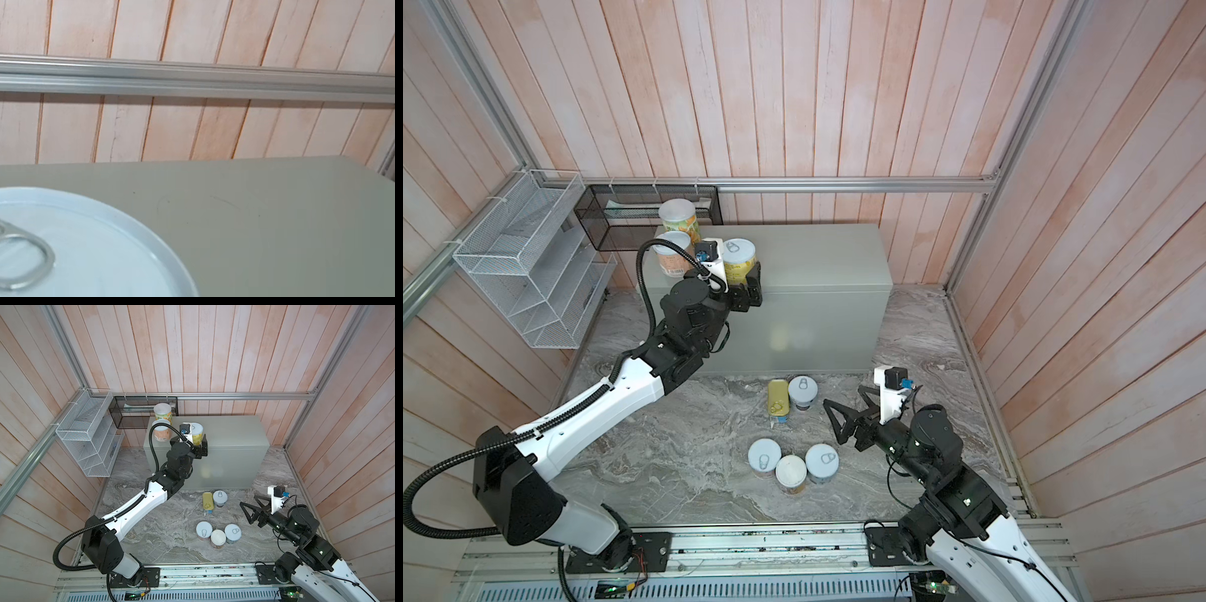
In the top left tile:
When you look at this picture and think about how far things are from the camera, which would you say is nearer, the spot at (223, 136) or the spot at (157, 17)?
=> the spot at (157, 17)
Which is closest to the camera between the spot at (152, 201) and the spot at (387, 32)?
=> the spot at (152, 201)
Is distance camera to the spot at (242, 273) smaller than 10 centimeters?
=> no
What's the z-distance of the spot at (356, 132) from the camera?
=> 72.3 centimeters
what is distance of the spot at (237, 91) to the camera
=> 53.5 centimeters
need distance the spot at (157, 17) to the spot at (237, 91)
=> 12.8 centimeters
